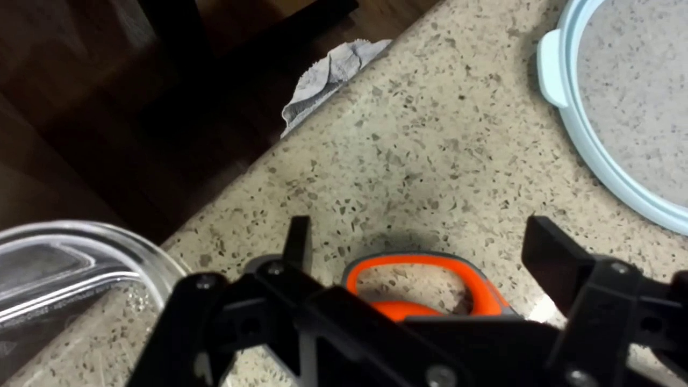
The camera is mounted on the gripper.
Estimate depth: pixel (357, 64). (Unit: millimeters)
~303 millimeters
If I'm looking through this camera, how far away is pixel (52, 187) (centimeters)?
~74.6 centimeters
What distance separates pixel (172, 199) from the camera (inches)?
~39.6 inches
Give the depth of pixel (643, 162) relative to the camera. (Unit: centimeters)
~22.9 centimeters
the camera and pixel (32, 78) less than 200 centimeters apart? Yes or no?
yes
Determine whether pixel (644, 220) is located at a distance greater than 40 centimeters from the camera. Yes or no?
no
